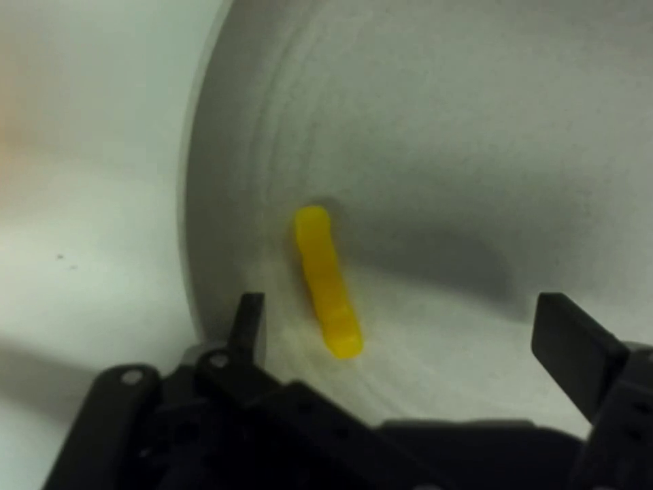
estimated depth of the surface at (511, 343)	7.0 inches
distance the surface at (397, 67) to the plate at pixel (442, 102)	0.7 inches
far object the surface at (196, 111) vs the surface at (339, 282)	the surface at (339, 282)
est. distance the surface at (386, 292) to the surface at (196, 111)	3.4 inches
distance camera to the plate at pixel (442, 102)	6.4 inches
